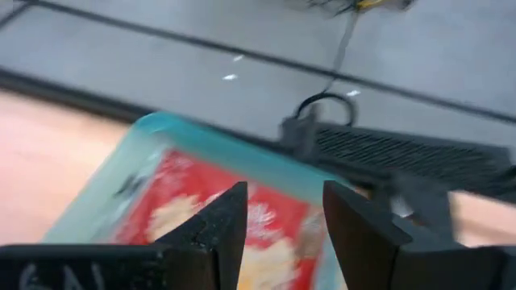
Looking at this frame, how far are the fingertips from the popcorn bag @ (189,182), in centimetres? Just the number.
11.9
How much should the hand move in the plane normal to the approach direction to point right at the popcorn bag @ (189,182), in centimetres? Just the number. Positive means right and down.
-6.7, 4.4
